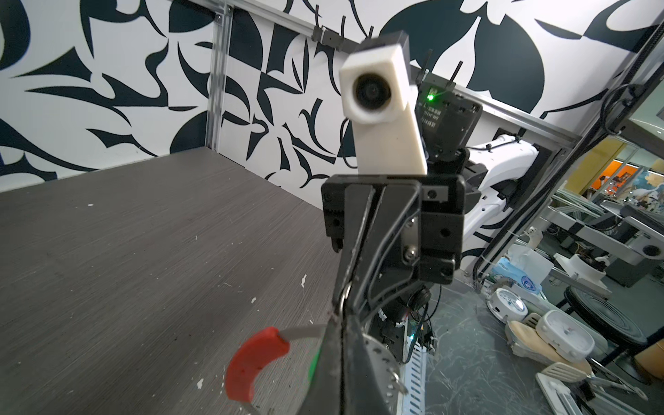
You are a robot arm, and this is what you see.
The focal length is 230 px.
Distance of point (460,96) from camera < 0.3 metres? Yes.
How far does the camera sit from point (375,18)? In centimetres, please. 58.7
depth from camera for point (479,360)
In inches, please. 19.5
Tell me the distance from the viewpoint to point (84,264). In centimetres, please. 40.4
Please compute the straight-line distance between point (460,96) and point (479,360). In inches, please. 21.2
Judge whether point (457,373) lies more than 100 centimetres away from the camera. No.
